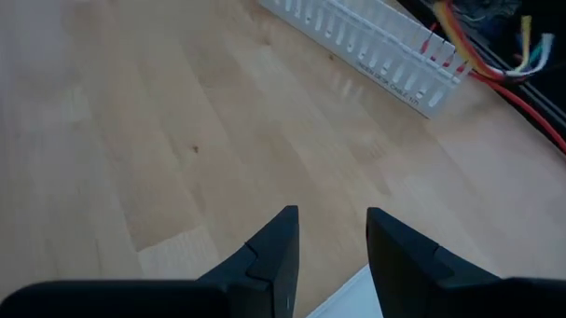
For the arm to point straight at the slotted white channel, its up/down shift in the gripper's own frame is 54 millimeters up.
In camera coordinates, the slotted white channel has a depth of 291 millimeters.
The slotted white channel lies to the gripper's right.
